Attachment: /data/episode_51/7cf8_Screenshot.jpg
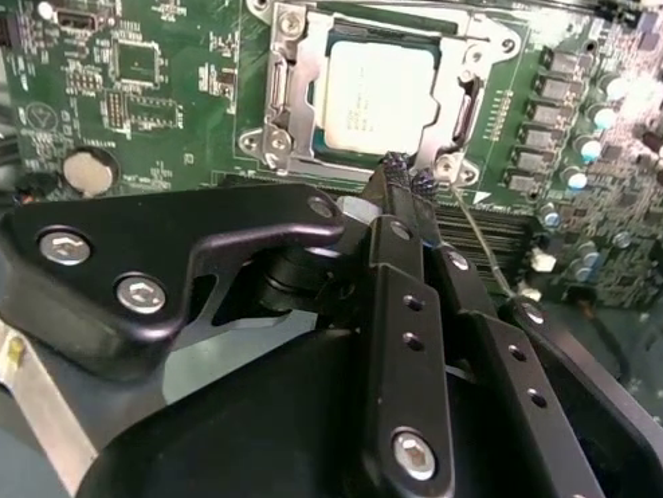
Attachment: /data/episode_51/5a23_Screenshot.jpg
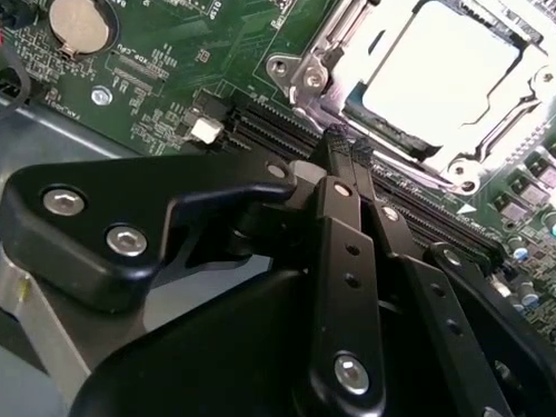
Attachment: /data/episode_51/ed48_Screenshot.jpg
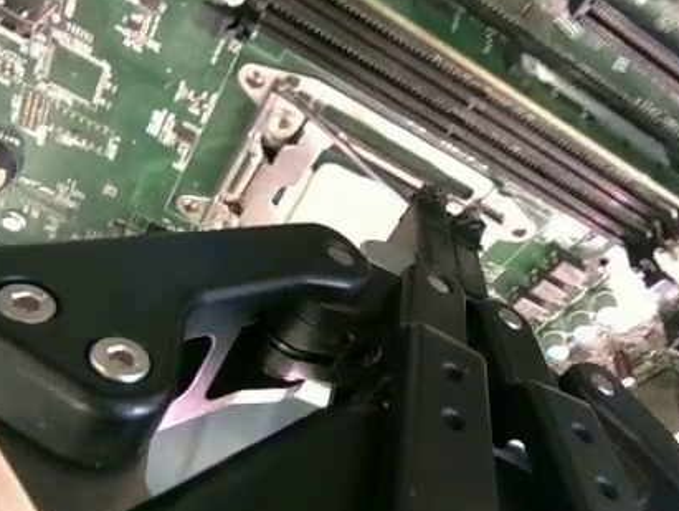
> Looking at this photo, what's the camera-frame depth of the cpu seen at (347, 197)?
About 0.201 m.
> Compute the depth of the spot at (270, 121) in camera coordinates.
It's 0.190 m away.
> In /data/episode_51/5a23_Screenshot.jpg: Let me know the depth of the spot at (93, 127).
It's roughly 0.180 m from the lens.
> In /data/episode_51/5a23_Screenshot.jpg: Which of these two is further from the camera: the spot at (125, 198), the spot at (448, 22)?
That's the spot at (448, 22).
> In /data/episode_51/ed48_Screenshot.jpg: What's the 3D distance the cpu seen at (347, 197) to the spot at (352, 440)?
It's about 0.127 m.
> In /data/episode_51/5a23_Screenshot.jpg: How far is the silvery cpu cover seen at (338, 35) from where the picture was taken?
0.146 m or so.
